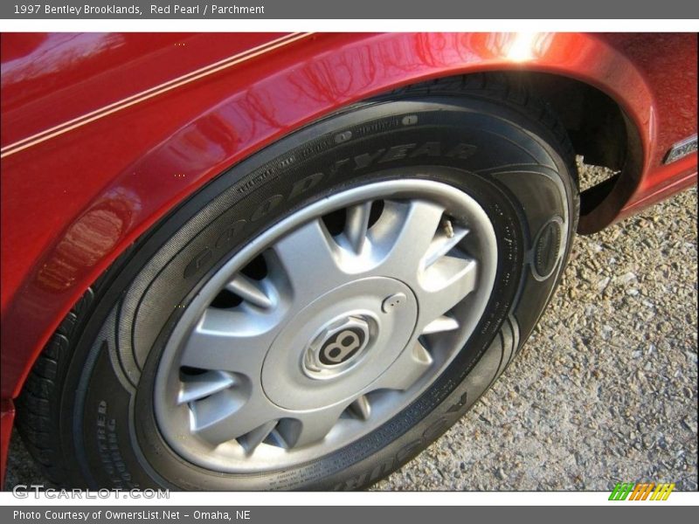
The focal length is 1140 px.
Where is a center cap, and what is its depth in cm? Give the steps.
Location: (340, 343)
Endpoints: (266, 396), (411, 291)
Size in the image = √((411 - 266)² + (396 - 291)²) = 179 px
True size ≈ 19.5 cm
Distance = focal length · true size / size in the image = 1140 · 19.5 / 179 = 124.2 cm
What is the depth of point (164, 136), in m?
0.996
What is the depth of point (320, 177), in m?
1.091
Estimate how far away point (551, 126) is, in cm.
121.8
